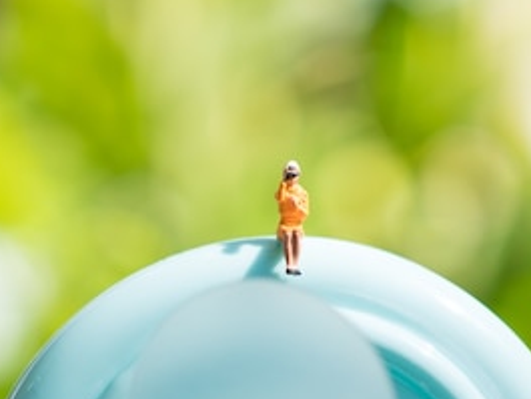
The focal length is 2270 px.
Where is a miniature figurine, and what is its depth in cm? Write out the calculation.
Pixel: (291, 215)
Opposite edges: (291, 161), (293, 275)
Span in the image = √((293 − 291)² + (275 − 161)²) = 114 px
Actual span ≈ 1.6 cm
Distance from the camera = focal length × actual span ÷ span in the image = 2270 × 1.6 ÷ 114 = 31.9 cm
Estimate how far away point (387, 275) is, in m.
0.324
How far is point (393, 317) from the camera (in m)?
0.323
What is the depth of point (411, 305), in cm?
32.2
